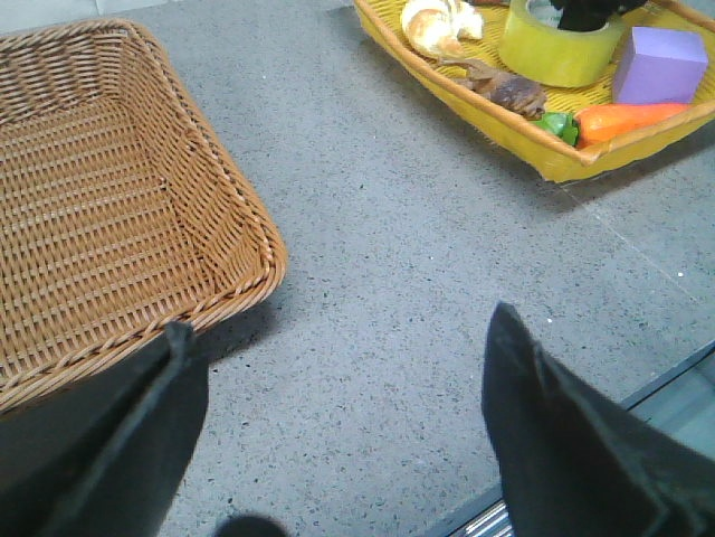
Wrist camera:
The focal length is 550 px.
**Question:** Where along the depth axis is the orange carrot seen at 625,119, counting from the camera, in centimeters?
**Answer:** 45.3

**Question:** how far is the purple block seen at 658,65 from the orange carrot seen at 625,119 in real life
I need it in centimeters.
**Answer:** 7.3

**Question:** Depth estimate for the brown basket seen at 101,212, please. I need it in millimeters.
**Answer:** 407

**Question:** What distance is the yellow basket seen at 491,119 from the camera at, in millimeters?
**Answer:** 435

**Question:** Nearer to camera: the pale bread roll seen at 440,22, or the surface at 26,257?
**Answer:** surface at 26,257

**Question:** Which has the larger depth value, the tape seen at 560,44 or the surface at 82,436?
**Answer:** tape seen at 560,44

